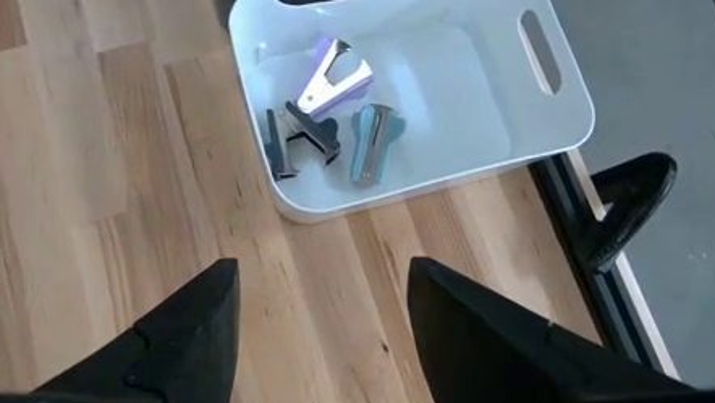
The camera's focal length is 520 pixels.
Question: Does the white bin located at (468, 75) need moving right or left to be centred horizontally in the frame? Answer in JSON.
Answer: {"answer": "left"}

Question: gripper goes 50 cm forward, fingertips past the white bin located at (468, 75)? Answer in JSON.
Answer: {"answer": true}

